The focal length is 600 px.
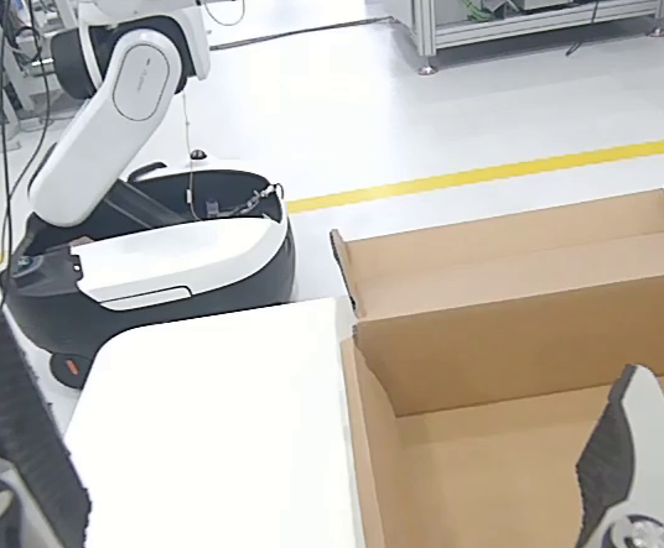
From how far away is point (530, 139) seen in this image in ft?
7.381

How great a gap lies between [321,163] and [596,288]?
2060 mm

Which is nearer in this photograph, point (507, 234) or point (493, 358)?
point (493, 358)

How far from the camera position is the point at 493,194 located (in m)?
1.963

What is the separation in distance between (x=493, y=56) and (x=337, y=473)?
117.69 inches

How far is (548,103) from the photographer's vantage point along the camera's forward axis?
2.469 m

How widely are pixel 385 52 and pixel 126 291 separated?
2.428 meters

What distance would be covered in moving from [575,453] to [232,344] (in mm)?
246

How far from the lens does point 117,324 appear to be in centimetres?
131.4

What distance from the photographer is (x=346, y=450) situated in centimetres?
35.1

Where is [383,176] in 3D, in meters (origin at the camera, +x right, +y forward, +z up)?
(0.184, 2.182, 0.347)

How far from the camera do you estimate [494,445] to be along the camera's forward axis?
0.327 meters

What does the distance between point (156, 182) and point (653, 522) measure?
1.623 meters

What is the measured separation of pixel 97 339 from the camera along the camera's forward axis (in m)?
1.341

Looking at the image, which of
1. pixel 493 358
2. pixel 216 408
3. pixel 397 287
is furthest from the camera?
pixel 397 287

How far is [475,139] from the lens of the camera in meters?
2.304

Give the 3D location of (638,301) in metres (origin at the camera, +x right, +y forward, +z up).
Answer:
(0.172, 0.335, -0.015)

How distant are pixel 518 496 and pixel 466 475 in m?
0.029

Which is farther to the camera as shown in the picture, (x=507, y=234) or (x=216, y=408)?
(x=507, y=234)

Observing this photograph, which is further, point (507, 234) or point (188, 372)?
point (507, 234)

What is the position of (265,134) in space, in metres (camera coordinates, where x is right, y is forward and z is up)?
(-0.289, 2.647, 0.606)

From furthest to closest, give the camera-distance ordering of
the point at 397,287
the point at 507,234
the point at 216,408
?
the point at 507,234, the point at 397,287, the point at 216,408

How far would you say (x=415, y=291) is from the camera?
0.464 m
